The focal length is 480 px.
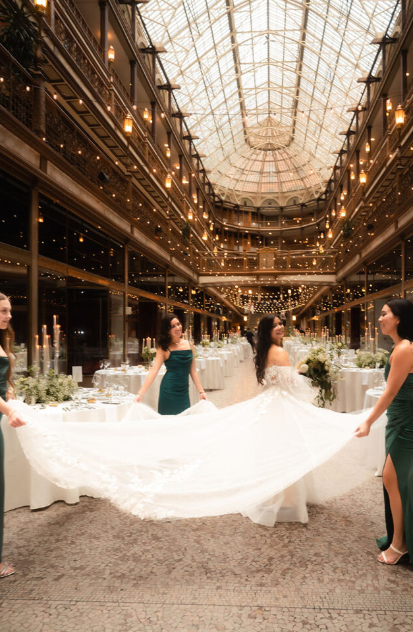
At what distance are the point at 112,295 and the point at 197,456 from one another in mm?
10721

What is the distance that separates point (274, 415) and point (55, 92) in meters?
11.0

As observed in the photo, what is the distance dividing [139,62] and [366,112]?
11016 millimetres

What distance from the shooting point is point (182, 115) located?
26.2m

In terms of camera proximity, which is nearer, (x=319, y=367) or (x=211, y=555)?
(x=211, y=555)

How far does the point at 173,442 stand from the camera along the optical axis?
383cm

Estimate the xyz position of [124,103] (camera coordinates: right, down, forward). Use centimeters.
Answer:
(-287, -744, 1671)

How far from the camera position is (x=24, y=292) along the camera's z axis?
8394 millimetres

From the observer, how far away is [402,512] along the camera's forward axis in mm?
3200

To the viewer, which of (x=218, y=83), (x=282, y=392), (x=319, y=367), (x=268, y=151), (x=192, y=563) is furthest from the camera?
(x=268, y=151)

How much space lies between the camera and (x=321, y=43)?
24.3 m

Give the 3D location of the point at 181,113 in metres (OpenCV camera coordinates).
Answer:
(-1.37, -11.05, 26.16)

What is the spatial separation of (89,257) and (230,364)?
27.5ft

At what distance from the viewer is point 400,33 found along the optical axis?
17569mm

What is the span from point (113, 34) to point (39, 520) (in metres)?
17.4

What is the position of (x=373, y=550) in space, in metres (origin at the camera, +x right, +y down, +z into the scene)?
(1.20, 1.69, 3.51)

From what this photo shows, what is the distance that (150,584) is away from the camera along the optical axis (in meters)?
3.04

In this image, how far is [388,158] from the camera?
17327 millimetres

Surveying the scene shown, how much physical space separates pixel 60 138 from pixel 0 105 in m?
3.08

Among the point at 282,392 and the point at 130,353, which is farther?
the point at 130,353

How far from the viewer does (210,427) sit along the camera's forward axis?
157 inches

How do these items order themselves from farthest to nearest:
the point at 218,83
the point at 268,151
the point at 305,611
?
the point at 268,151
the point at 218,83
the point at 305,611

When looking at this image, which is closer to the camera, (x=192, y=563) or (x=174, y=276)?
(x=192, y=563)
